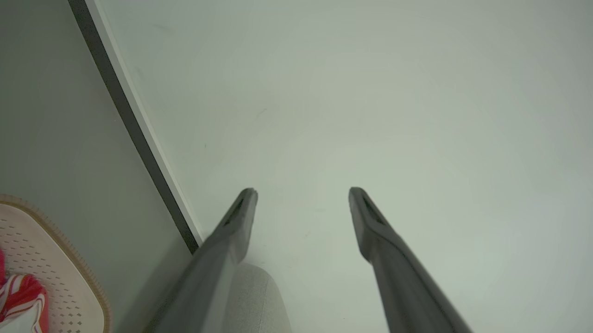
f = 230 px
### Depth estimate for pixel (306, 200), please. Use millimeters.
692 millimeters.

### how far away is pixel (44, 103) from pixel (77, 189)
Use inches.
7.0 inches.

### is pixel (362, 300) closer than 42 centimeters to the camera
No.

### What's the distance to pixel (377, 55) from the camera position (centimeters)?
48.5 centimeters.

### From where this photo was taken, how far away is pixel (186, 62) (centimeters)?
51.3 centimeters.

